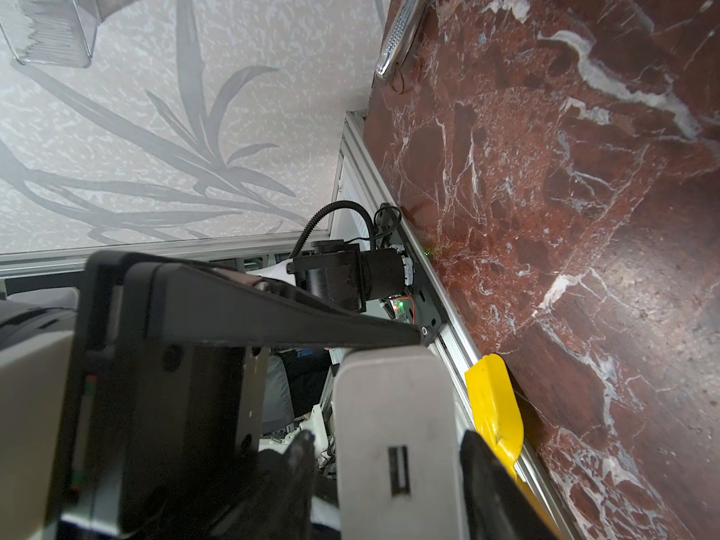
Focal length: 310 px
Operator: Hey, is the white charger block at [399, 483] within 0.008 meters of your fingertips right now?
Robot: nope
